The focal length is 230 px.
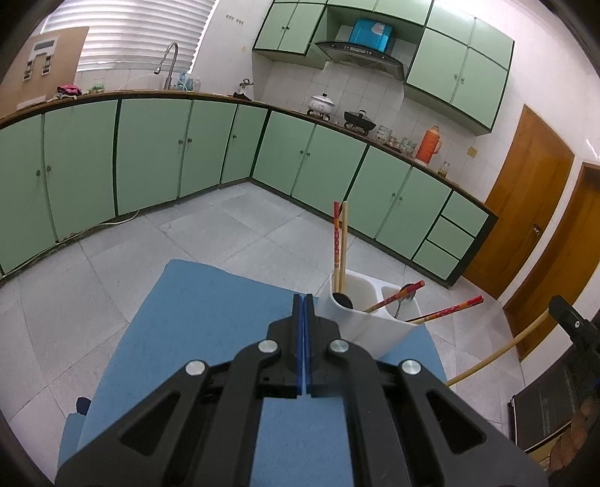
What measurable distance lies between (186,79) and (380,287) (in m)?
2.031

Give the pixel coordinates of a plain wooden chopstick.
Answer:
(343, 243)

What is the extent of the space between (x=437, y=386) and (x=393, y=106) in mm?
2386

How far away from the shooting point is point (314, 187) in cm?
192.9

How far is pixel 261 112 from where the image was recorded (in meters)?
1.735

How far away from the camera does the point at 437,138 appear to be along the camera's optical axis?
1.389 metres

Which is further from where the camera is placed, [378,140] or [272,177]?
[272,177]

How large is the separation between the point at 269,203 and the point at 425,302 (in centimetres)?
147.4

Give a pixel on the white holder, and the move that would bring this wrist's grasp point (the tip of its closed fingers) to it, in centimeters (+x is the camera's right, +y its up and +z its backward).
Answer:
[360,318], offset (7.4, -5.7, -14.4)

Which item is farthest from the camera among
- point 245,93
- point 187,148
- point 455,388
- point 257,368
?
point 245,93

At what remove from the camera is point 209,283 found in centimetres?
38.2

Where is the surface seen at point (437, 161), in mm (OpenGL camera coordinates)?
(1295, 812, -1827)

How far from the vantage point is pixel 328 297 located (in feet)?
0.947

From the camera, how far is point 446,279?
168.4 cm

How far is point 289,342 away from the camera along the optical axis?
8.5 centimetres

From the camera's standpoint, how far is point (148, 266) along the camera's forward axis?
3.090 feet

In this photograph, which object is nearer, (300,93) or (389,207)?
(389,207)

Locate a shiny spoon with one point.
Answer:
(410, 296)

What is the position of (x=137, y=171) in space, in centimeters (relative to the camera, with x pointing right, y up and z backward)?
(-93.5, 42.8, -102.0)

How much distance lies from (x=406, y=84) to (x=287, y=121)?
1.051 metres

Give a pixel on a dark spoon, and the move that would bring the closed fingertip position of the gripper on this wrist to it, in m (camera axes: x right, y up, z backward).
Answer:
(343, 299), offset (0.052, -0.033, -0.150)
